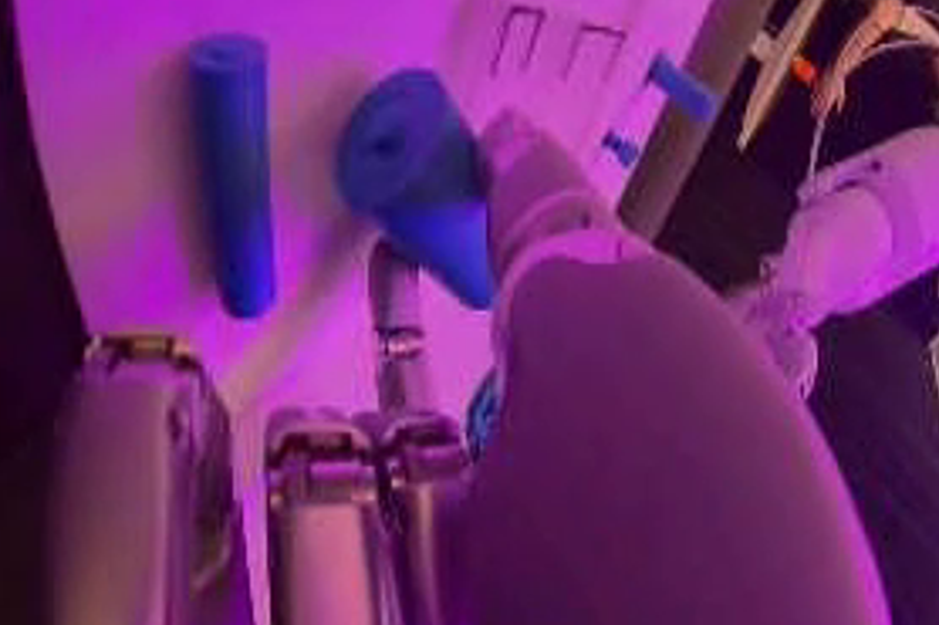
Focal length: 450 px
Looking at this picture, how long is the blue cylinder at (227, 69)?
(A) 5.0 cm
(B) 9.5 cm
A
